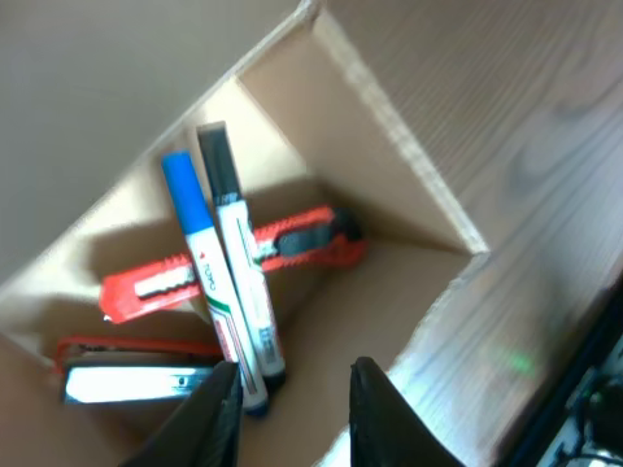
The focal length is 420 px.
The distance between the lens and the spot at pixel (108, 448) is 196mm.
The estimated depth of the spot at pixel (52, 178) from the camera is 124mm.
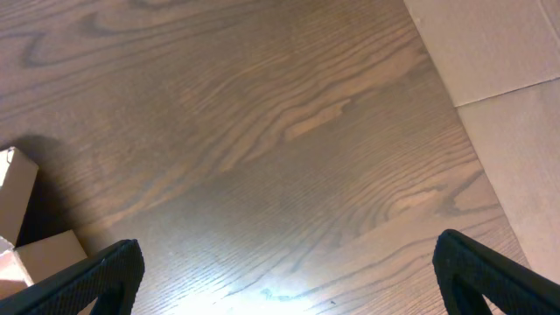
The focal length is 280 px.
The distance between the lens and the spot at pixel (427, 154) is 452mm.
The estimated depth of the spot at pixel (185, 296) from the camera is 404mm.
